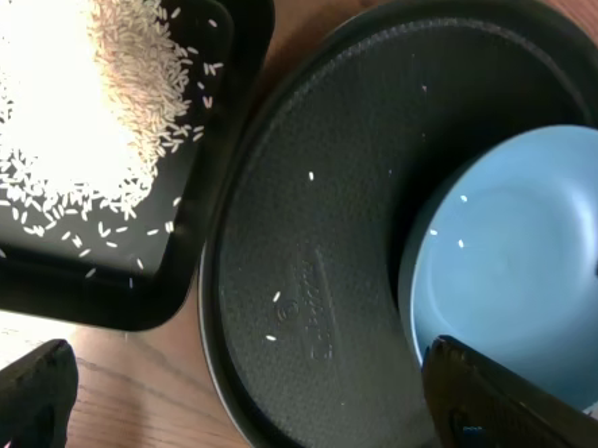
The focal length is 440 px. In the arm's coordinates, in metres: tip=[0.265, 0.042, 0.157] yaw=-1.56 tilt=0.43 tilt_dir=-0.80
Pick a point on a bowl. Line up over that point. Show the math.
Bowl: pixel (555, 204)
Spot straight below the gripper: (159, 217)
Gap right in the picture: about 0.294 m
Gap up in the picture: about -0.002 m
Picture right, in the arm's axes = (cos(yaw), sin(yaw)) = (cos(-1.56), sin(-1.56)) = (0.011, -1.000)
Picture up, in the arm's axes = (-sin(yaw), cos(yaw)) = (1.000, 0.011)
Move = gap right * picture right + gap up * picture up = 0.294 * (0.011, -1.000) + (-0.002) * (1.000, 0.011) = (0.001, -0.294) m
Goal = tip + move = (0.265, 0.042) + (0.001, -0.294) = (0.266, -0.252) m
Distance to move = sqrt(0.001^2 + (-0.294)^2) = 0.294 m
Lined up to begin with (within 0.02 m)? 0.294 >= 0.02, so no
